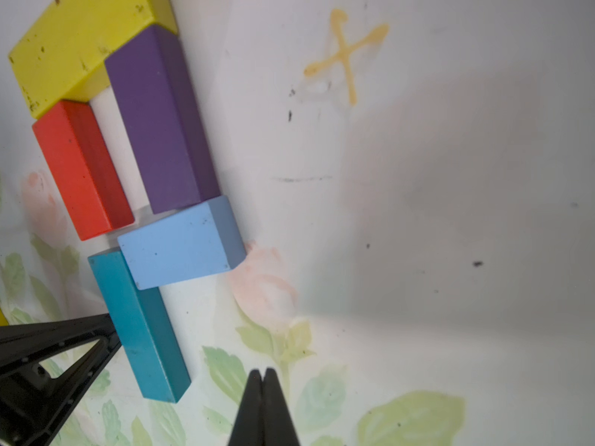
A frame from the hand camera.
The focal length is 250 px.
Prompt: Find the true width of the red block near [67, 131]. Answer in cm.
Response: 3.2 cm

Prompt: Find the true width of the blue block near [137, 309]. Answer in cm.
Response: 3.1 cm

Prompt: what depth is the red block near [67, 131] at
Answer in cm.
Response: Somewhere near 12.0 cm.

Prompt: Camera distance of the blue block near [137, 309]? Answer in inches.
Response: 5.4 in, roughly.

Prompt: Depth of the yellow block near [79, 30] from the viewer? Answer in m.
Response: Roughly 0.101 m.

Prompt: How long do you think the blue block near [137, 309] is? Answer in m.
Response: Probably 0.089 m.

